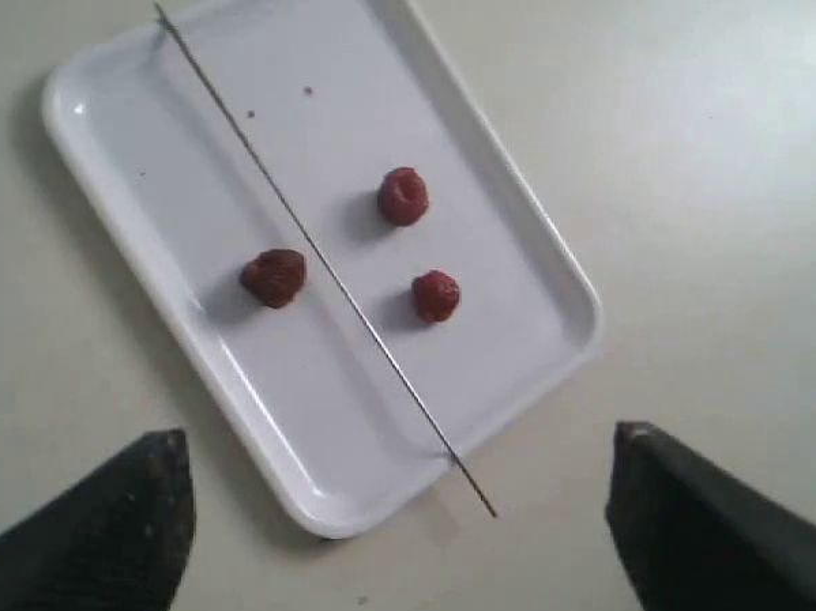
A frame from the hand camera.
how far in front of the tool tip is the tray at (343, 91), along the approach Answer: The tray at (343, 91) lies ahead of the gripper tips, along the gripper axis, by 0.265 m.
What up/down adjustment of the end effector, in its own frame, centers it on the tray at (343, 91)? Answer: The gripper's vertical error to the tray at (343, 91), expressed in its own frame, is 0.049 m up.
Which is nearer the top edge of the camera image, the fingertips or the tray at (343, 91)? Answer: The tray at (343, 91) is closer to the top edge than the fingertips.
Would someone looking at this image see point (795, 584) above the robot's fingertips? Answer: No.
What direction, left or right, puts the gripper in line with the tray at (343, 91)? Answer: The lateral correction needed for the tray at (343, 91) is to the left.
